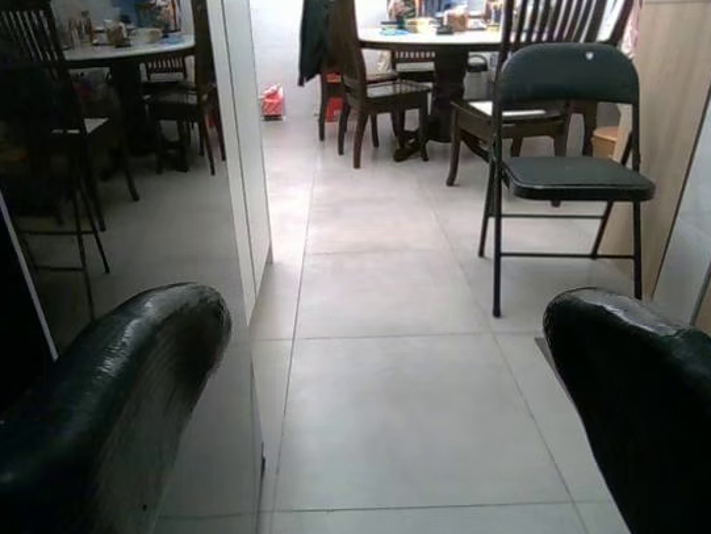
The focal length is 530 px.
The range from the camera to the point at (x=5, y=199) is 21.1 cm.
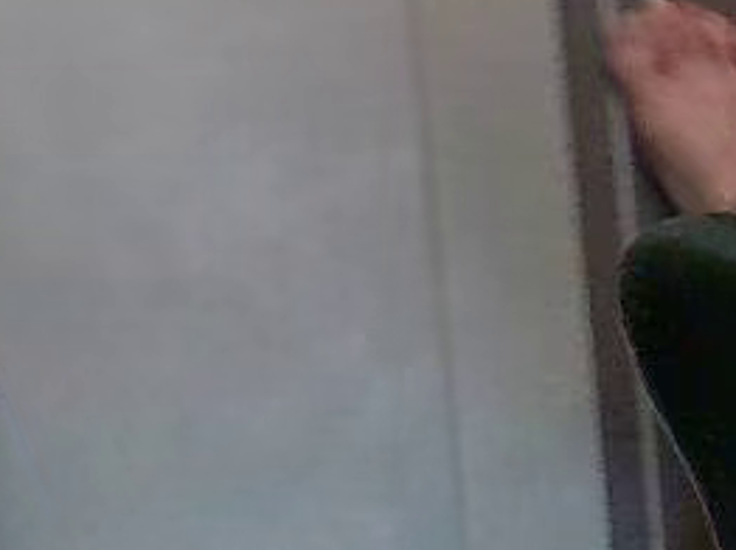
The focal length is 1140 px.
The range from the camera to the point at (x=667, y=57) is 60.4 cm.
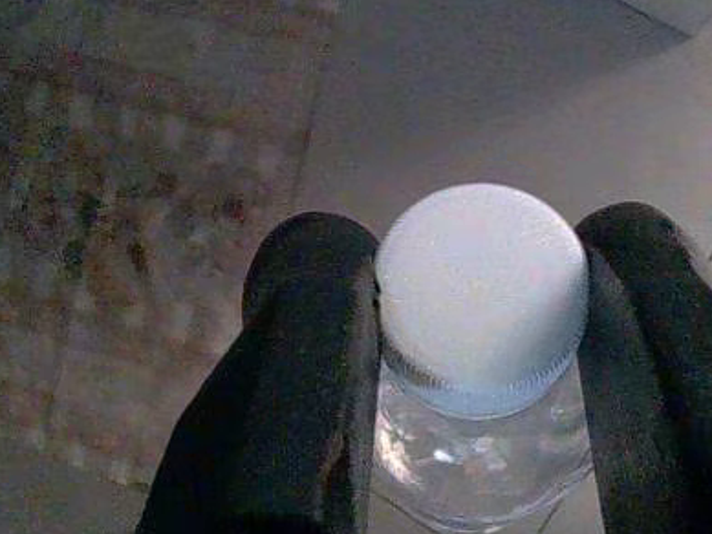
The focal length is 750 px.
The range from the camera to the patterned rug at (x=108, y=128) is 72.7 cm.
